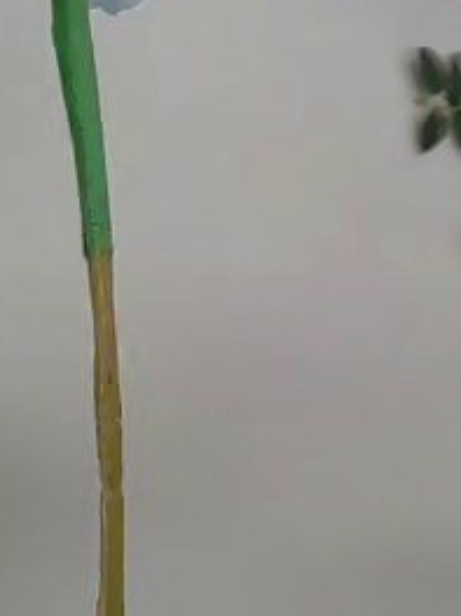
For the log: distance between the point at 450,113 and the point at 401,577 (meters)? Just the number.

0.398

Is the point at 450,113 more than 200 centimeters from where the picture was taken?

No.

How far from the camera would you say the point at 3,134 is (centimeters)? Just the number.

50.7

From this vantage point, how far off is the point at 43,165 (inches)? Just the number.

20.5

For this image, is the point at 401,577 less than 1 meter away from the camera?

Yes.

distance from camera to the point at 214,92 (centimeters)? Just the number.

63.2

